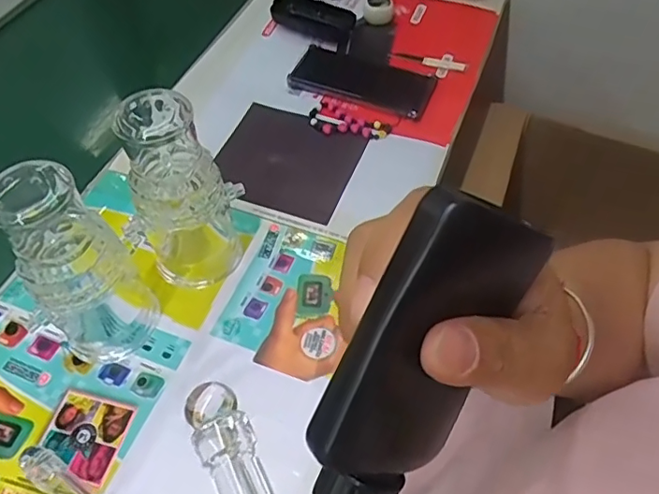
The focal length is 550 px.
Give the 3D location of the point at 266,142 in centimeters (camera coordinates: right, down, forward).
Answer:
(-7.0, -11.6, 60.7)

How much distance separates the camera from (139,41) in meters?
0.978

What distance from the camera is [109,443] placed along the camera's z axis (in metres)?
0.416

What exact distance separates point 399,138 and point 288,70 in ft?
0.545

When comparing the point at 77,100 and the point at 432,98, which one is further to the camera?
the point at 77,100

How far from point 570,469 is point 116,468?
1.027 feet

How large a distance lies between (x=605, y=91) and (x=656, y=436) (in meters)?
0.783

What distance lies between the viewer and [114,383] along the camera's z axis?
0.441 metres

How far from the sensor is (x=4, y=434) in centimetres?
42.0

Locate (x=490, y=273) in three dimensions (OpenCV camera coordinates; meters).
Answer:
(0.048, 0.008, 0.163)

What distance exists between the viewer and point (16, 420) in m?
0.426

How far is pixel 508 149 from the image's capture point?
844 mm

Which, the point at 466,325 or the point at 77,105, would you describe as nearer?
the point at 466,325

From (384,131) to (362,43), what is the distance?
15.5cm

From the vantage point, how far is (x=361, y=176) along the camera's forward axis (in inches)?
25.34

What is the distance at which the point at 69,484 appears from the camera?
0.384 m

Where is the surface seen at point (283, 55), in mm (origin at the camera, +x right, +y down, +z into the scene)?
(-57, -236, 673)

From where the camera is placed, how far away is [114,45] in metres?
0.981

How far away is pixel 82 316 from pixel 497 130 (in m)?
0.635

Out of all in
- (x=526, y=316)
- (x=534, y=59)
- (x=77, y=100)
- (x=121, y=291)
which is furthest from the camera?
(x=77, y=100)

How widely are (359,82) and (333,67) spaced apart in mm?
38

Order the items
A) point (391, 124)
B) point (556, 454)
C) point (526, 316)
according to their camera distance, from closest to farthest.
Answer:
point (526, 316), point (556, 454), point (391, 124)
